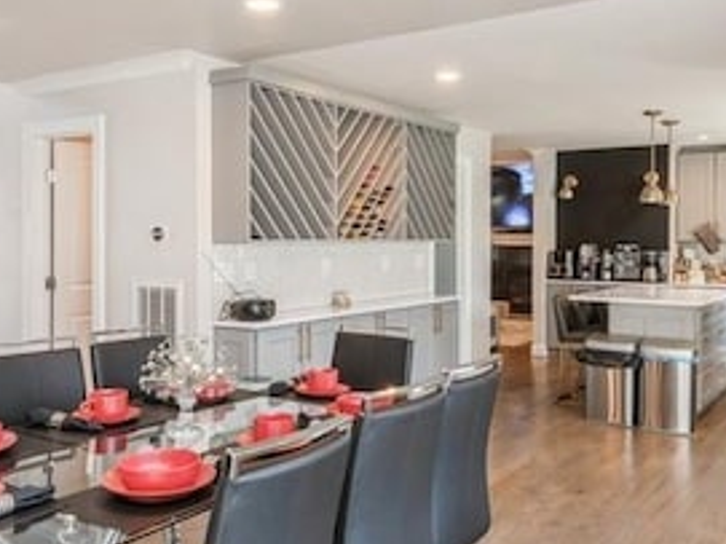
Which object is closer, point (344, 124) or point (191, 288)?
point (191, 288)

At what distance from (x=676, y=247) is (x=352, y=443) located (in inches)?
319

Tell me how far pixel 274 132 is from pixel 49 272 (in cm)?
191

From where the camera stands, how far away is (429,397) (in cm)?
218

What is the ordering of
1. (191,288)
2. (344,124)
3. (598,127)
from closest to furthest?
(191,288) < (344,124) < (598,127)

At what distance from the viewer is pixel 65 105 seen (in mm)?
5366

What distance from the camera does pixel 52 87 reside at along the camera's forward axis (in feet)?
17.6

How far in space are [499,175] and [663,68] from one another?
605 cm

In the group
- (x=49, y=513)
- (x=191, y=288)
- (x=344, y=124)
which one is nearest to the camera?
(x=49, y=513)

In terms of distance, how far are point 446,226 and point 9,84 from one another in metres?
3.86

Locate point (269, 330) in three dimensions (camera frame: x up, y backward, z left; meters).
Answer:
(-0.36, -4.95, 0.59)

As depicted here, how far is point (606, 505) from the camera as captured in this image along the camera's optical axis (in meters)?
4.22

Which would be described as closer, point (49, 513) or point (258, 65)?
point (49, 513)

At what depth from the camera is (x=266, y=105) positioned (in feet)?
16.5

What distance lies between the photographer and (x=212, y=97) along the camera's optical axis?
16.0 ft

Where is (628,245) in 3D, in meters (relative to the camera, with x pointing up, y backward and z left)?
(0.33, -9.45, -3.10)

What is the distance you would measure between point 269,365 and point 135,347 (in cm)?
148

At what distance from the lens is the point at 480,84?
5.72 meters

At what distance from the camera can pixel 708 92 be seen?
19.3ft

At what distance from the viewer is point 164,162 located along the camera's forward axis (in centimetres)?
493

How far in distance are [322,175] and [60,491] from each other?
3821mm

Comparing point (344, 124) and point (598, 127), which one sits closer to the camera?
point (344, 124)

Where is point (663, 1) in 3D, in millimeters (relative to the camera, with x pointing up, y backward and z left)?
(1267, -3727, -1395)
